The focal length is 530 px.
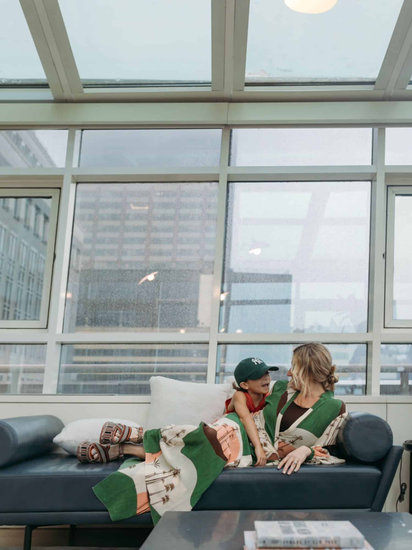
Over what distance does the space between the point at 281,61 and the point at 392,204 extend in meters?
1.27

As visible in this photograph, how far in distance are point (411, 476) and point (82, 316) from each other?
2.34 m

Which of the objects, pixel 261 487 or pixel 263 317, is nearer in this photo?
pixel 261 487

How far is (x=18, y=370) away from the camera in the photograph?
368 centimetres

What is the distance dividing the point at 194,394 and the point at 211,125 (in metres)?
1.92

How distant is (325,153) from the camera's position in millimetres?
3850

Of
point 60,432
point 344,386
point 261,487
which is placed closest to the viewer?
point 261,487

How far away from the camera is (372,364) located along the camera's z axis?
3.50 metres

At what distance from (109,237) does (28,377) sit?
114cm

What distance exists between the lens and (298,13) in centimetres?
332

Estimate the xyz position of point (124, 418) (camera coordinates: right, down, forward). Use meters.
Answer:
(-0.51, 0.90, 3.34)

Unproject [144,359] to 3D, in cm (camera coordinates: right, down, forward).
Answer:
(-42, 58, 366)

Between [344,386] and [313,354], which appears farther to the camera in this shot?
[344,386]

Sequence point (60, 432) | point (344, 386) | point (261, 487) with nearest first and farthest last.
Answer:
point (261, 487) < point (60, 432) < point (344, 386)

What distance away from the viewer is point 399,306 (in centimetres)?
366

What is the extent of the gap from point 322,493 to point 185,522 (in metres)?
0.92

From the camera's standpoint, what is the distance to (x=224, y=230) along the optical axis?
381 centimetres

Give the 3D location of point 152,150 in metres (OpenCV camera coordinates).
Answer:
(-0.40, -0.92, 3.93)

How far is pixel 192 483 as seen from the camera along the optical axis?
2.36 m

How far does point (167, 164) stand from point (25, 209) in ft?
3.68

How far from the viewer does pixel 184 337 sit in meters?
3.61

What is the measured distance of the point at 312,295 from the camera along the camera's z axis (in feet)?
12.2

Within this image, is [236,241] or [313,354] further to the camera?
[236,241]
